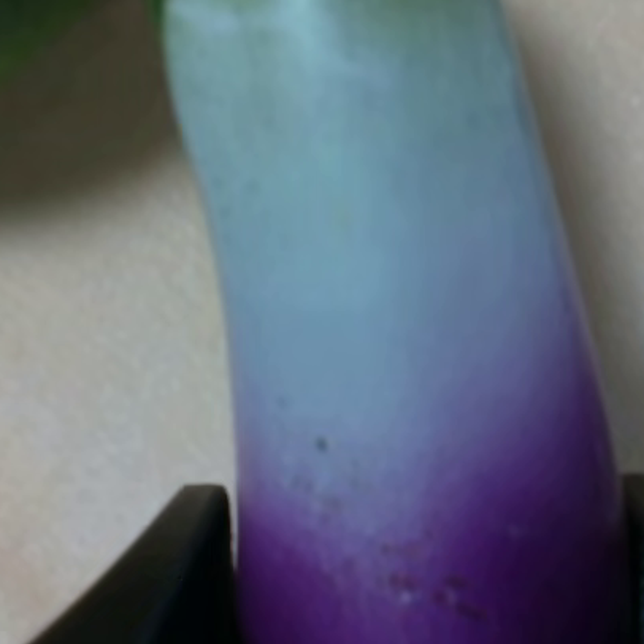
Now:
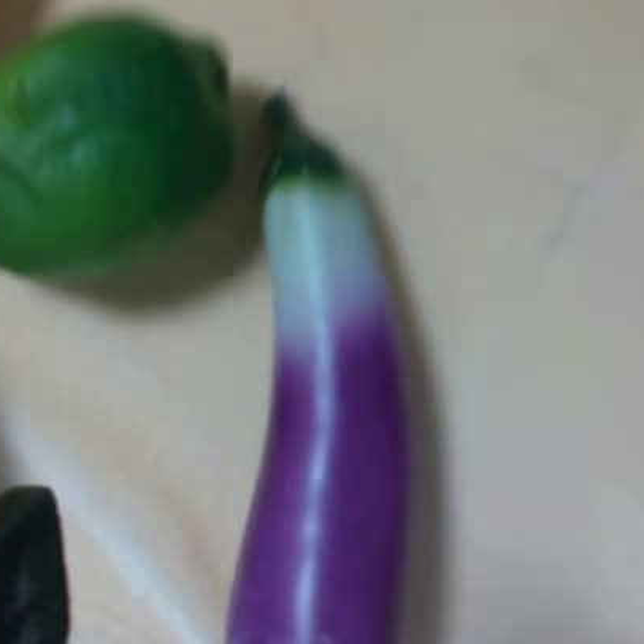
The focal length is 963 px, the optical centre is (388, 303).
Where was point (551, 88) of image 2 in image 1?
out of view
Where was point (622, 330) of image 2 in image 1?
out of view
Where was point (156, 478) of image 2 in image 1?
[18, 555]
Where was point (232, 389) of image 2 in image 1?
[167, 391]
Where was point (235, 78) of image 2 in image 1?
out of view
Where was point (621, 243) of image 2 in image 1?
out of view
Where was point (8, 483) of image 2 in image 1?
out of view
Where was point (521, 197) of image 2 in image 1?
out of view
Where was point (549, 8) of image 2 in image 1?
out of view
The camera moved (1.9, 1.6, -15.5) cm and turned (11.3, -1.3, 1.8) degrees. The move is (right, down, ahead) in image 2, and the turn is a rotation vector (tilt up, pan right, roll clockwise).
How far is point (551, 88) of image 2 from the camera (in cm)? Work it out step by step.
In image 1: out of view, so can't triangulate
Depth by eye ≈ 29.6 cm
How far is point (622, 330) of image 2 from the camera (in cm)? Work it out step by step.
In image 1: out of view, so can't triangulate
Depth by eye ≈ 29.9 cm
